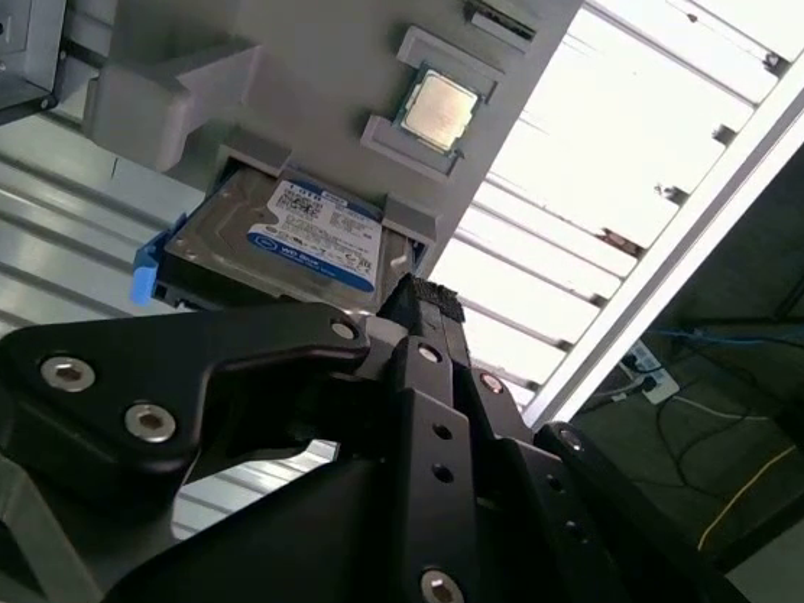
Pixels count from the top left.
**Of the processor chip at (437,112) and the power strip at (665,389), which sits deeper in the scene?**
The power strip is deeper.

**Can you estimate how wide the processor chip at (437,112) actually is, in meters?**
0.034 meters wide.

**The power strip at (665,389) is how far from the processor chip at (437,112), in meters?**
That's roughly 1.287 meters.

